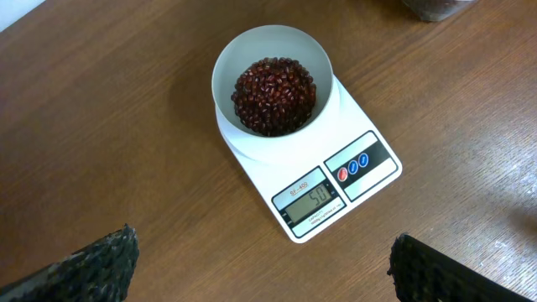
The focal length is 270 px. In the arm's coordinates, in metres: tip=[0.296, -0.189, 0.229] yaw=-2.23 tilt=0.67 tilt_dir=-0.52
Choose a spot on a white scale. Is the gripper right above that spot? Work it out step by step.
White scale: pixel (336, 181)
Where the gripper would land: (289, 221)
Offset right in the picture ≈ 0.054 m
Offset up in the picture ≈ 0.044 m
Picture right, in the arm's axes = (cos(yaw), sin(yaw)) = (cos(-2.23), sin(-2.23)) = (-0.612, -0.790)
Picture up, in the arm's axes = (-sin(yaw), cos(yaw)) = (0.790, -0.612)
Move = offset right × picture right + offset up × picture up = 0.054 × (-0.612, -0.790) + 0.044 × (0.790, -0.612) = (0.002, -0.070) m
Target = tip + move = (0.296, -0.189) + (0.002, -0.070) = (0.298, -0.259) m
Length of the move = √(0.002² + (-0.070)²) = 0.070 m
Lined up (within 0.02 m)? 0.070 ≥ 0.02, so no
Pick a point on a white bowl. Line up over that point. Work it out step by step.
White bowl: pixel (272, 80)
Where the gripper would land: (289, 221)
Offset right in the picture ≈ -0.016 m
Offset up in the picture ≈ 0.152 m
Picture right, in the arm's axes = (cos(yaw), sin(yaw)) = (cos(-2.23), sin(-2.23)) = (-0.612, -0.790)
Picture up, in the arm's axes = (-sin(yaw), cos(yaw)) = (0.790, -0.612)
Move = offset right × picture right + offset up × picture up = -0.016 × (-0.612, -0.790) + 0.152 × (0.790, -0.612) = (0.130, -0.080) m
Target = tip + move = (0.296, -0.189) + (0.130, -0.080) = (0.426, -0.269) m
Length of the move = √(0.130² + (-0.080)²) = 0.153 m
Already lined up (within 0.02 m)? 0.153 ≥ 0.02, so no
